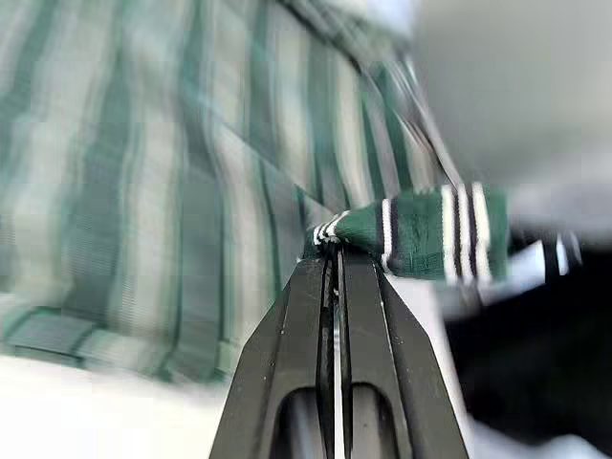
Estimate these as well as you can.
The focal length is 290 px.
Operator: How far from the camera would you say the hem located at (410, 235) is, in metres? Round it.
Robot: 0.08 metres.
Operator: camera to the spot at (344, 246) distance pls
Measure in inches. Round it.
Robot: 3 inches.
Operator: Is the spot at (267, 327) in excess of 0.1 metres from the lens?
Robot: No.
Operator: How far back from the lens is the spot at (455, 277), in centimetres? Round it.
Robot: 8 centimetres.
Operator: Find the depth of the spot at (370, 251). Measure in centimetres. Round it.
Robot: 8 centimetres.
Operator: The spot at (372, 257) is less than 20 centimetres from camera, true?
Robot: Yes.
